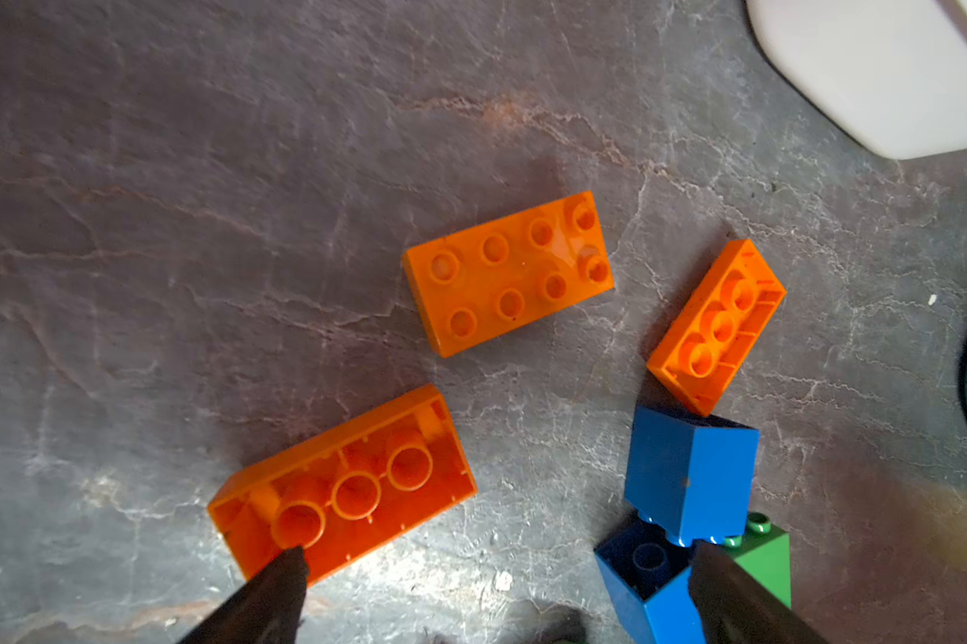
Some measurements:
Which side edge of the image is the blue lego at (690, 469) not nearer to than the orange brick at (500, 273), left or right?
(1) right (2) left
(2)
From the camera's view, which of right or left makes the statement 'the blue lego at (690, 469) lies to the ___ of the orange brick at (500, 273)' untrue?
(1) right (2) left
(2)
